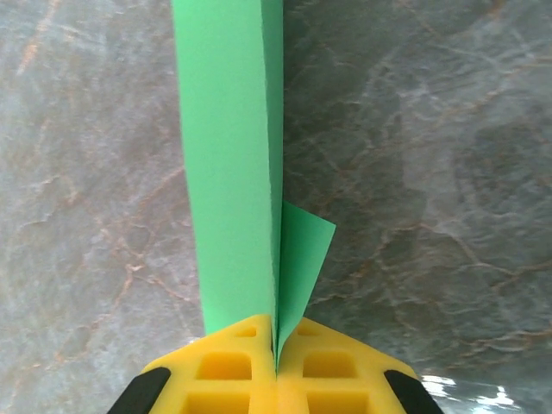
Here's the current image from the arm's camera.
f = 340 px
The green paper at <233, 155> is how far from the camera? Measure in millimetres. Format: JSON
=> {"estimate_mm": 131}
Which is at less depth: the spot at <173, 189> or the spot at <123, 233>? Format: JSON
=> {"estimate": "spot at <173, 189>"}
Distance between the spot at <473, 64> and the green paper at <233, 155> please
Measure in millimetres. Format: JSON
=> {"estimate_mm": 82}
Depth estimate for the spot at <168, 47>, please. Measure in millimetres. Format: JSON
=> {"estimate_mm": 146}
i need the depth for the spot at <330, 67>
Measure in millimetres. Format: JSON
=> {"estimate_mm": 106}
